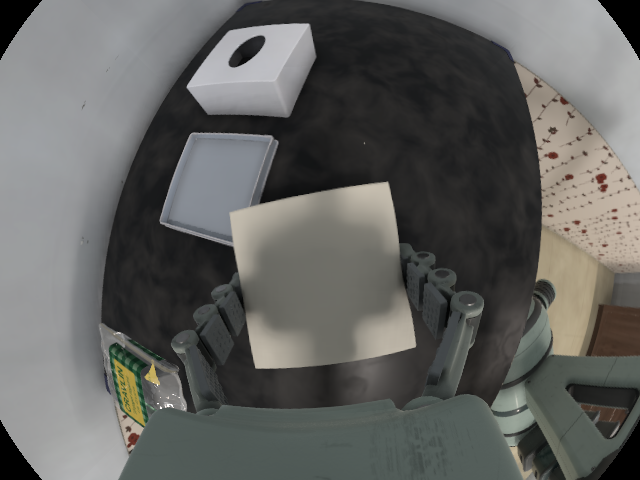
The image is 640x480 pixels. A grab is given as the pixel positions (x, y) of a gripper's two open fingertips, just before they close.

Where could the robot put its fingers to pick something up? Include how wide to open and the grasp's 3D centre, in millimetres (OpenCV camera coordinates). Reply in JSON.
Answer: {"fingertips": [[247, 173], [285, 166]], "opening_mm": 41, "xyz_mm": [-55, -71, 213]}

